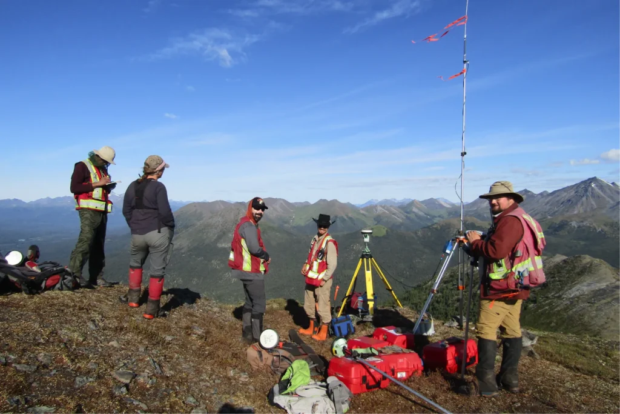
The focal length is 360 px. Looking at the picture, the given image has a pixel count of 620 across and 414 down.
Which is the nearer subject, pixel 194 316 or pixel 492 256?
pixel 492 256

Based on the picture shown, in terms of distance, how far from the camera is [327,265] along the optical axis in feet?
30.0

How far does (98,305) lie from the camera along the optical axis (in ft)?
25.6

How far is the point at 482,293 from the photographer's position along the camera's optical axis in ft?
20.2

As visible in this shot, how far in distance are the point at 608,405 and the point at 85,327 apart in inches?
374

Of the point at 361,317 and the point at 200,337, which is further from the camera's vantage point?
the point at 361,317

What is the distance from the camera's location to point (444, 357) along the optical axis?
7309 millimetres

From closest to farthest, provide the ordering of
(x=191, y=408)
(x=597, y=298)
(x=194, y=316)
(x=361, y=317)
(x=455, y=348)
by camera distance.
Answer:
(x=191, y=408) < (x=455, y=348) < (x=194, y=316) < (x=361, y=317) < (x=597, y=298)

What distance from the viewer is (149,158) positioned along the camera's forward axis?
25.1 feet

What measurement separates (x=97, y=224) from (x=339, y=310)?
727 centimetres

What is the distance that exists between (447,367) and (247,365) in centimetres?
402

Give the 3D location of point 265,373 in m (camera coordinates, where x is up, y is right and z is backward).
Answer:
(-3.16, -0.85, -6.80)

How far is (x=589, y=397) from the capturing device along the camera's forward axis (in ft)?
21.5

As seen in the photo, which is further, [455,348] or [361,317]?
[361,317]

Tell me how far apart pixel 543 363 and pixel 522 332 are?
1.90 m

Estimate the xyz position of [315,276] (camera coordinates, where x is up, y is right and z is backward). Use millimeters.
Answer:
(-1779, 133, -9195)

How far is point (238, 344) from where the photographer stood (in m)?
7.92

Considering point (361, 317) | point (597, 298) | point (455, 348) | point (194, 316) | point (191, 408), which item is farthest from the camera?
point (597, 298)

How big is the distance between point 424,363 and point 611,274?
44331mm

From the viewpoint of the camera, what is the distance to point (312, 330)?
9.77 metres

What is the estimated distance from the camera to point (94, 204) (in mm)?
8789

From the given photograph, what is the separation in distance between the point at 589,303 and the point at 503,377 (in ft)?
117

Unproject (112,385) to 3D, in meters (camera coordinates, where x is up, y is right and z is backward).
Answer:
(-2.56, -2.84, -5.13)
